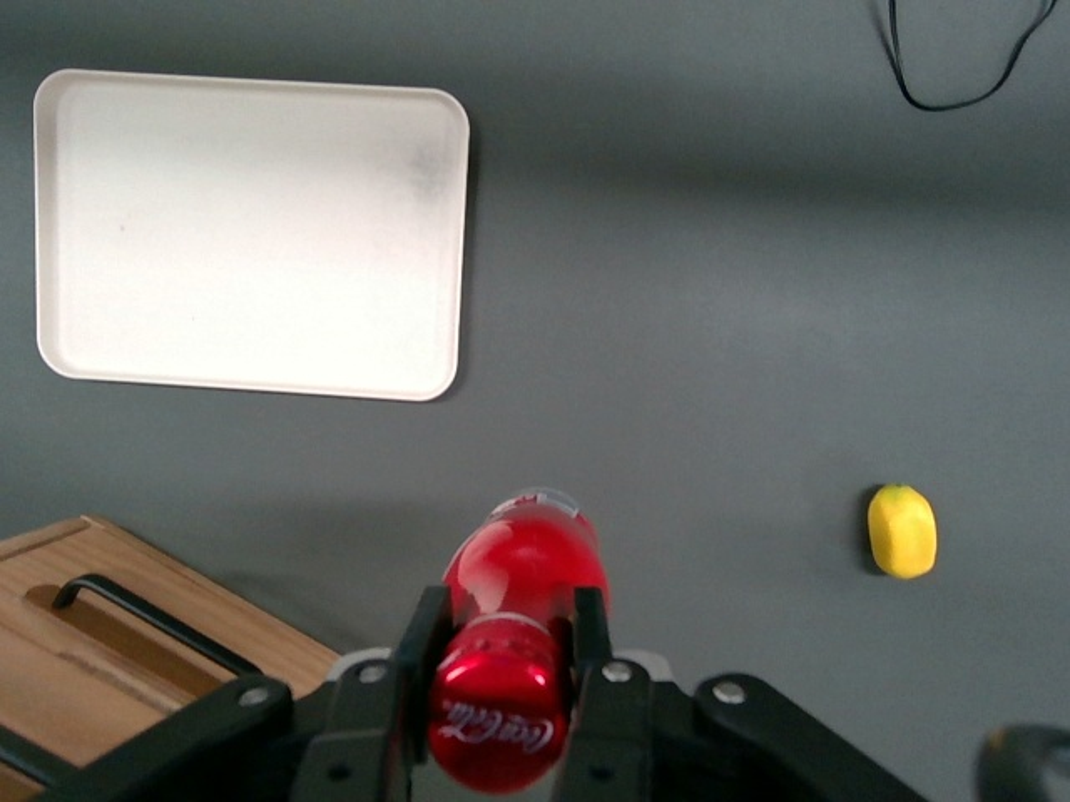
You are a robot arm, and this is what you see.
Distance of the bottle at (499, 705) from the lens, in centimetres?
11.8

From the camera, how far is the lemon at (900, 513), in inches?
21.2

